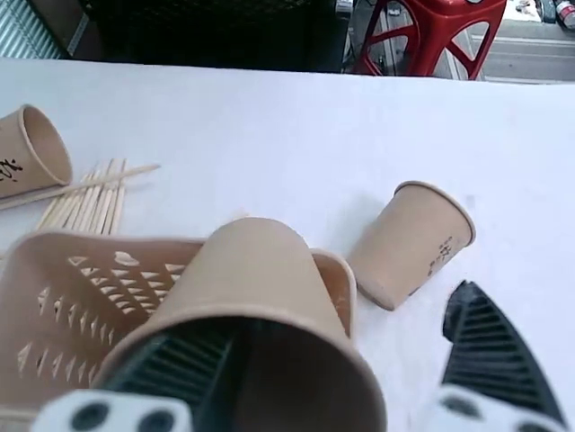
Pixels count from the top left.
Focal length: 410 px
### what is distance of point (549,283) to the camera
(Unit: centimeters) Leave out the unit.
33.6

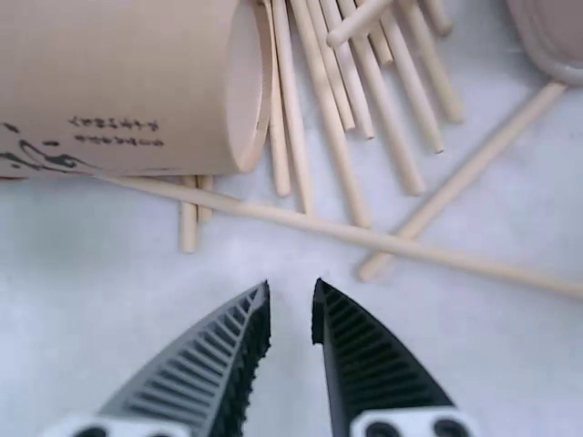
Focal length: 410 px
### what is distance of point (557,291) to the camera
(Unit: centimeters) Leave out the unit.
16.0

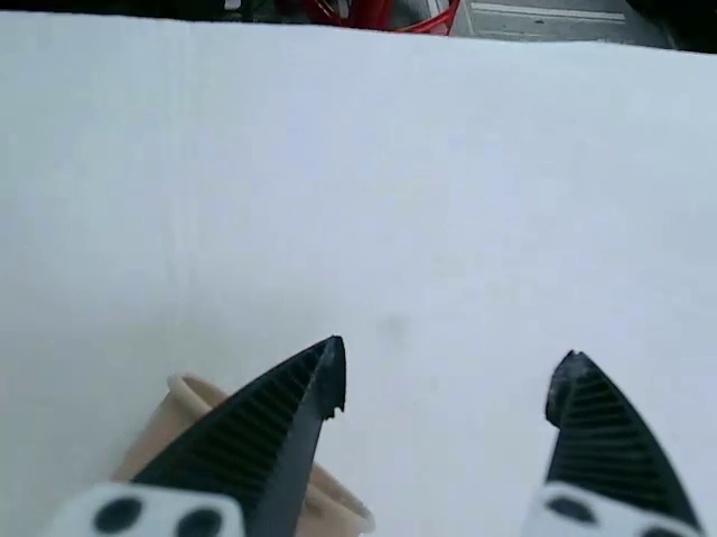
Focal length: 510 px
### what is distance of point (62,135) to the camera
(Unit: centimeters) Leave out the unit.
25.4

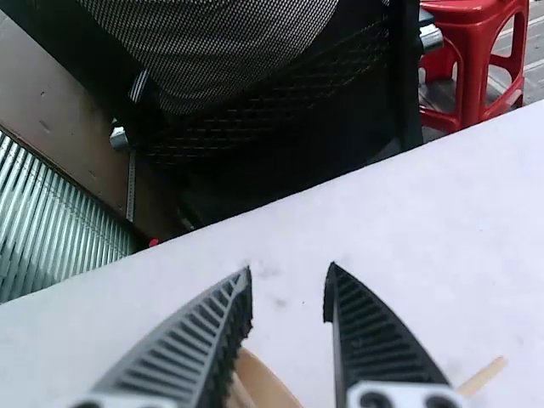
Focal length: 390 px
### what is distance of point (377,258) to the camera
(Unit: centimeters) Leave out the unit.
21.7

